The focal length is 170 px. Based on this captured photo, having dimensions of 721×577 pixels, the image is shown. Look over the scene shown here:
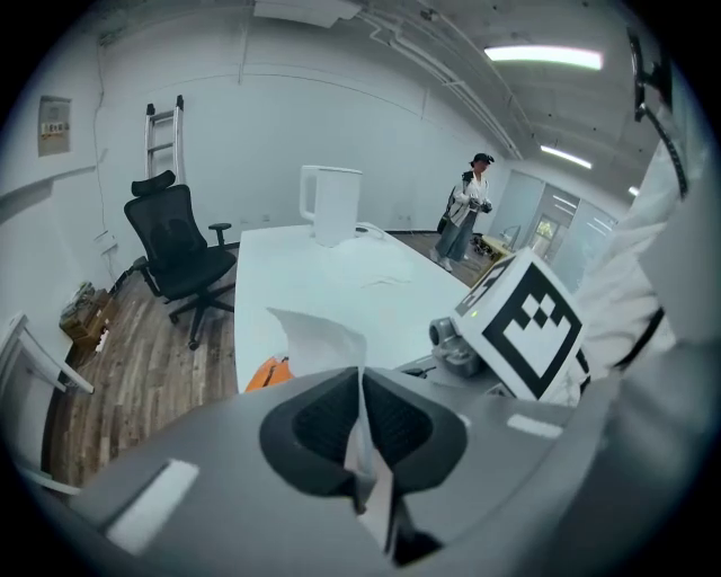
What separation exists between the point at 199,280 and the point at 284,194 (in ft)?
4.65

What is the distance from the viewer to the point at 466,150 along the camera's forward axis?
7.881 feet

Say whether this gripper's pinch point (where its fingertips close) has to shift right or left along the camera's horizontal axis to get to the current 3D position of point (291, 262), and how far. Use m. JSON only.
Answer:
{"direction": "left", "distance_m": 0.183}

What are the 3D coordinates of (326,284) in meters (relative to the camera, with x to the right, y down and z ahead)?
(-0.070, -0.003, 0.373)

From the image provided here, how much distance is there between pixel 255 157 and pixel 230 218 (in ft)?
2.31

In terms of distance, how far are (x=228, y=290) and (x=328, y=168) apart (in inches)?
48.23

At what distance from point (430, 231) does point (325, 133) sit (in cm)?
259.0

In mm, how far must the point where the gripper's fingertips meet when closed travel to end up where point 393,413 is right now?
42

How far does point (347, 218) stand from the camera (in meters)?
0.49

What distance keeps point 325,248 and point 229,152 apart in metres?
1.78

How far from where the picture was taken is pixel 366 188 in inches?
83.53

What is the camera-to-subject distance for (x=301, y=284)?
1.189 ft

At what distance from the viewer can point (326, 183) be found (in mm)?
424

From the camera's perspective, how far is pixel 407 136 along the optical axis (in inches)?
73.79

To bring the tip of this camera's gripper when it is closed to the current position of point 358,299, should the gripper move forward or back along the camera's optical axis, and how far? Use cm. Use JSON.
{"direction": "forward", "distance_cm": 24.0}

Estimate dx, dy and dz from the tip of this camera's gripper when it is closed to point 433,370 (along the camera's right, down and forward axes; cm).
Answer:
(5.2, 1.4, 1.1)

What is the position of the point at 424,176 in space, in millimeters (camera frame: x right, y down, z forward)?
(1086, -1787, 2387)

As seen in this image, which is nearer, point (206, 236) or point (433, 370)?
point (433, 370)

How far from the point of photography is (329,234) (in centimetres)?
50.7

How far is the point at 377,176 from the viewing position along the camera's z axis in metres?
2.08

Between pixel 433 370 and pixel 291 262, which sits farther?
pixel 291 262

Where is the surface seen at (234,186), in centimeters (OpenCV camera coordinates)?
(-127.4, -103.6, 139.3)

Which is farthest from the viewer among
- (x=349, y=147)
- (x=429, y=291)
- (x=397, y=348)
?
(x=349, y=147)

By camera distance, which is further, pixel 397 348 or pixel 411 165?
pixel 411 165

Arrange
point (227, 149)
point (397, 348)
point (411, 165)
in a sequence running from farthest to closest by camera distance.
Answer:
point (411, 165) → point (227, 149) → point (397, 348)

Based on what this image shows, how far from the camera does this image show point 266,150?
4.389 ft

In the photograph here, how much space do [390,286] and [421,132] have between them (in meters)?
2.85
